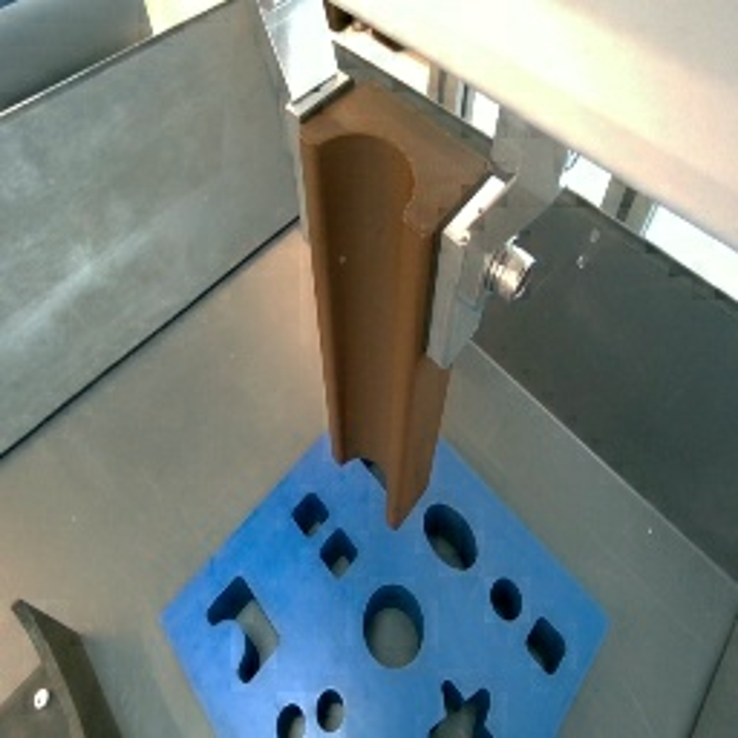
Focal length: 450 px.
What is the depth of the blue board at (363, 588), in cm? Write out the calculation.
Real size: about 28.9 cm
Edges: (183, 588), (580, 588)
Size in pixels = 580 - 183 = 397 px
Distance = focal length * real size / size in pixels = 450 * 28.9 / 397 = 32.8 cm
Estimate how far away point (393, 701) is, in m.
0.292
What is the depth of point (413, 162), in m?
0.117
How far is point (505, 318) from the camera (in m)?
0.439
